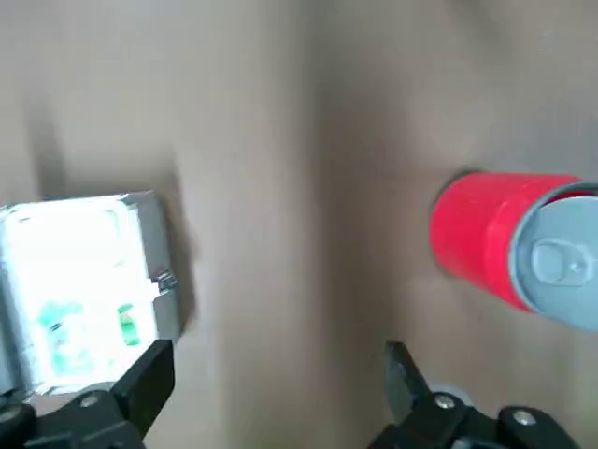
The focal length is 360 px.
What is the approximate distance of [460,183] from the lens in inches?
22.57

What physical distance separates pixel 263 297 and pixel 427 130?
384mm

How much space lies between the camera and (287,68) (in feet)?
1.815

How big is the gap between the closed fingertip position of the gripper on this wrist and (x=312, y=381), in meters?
0.531

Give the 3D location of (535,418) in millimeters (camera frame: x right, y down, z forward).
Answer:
(58, 46, 88)

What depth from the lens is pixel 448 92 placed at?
1.898 feet

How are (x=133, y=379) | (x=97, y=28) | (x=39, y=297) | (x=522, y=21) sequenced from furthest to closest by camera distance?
(x=522, y=21) > (x=97, y=28) > (x=39, y=297) > (x=133, y=379)

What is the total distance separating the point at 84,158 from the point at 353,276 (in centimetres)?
46.5

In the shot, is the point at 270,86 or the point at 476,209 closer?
the point at 476,209

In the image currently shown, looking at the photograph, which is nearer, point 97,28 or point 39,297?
point 39,297

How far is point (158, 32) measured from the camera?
531 mm

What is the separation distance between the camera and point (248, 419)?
0.641m

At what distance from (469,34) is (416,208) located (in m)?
0.285

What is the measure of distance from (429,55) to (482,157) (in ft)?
0.612

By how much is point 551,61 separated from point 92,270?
0.766 m

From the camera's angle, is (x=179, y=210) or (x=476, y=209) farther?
(x=179, y=210)

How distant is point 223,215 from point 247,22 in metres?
0.293

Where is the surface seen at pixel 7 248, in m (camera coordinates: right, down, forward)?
(-0.365, 0.023, 0.447)

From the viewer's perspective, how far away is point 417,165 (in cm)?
59.3

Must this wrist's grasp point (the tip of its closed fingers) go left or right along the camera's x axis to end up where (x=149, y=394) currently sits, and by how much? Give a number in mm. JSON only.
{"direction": "left", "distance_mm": 42}

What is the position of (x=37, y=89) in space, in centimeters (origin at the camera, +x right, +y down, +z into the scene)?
(-38.7, -20.7, 53.0)

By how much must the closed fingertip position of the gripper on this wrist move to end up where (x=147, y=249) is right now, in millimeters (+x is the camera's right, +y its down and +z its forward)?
(-198, -24, 330)

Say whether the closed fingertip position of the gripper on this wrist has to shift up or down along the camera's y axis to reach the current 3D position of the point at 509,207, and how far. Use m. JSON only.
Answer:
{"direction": "up", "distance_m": 0.078}

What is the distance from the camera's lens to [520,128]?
597mm

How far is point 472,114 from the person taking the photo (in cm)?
58.7

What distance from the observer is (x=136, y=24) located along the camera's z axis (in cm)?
52.7

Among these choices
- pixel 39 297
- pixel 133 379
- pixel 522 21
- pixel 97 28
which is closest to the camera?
pixel 133 379
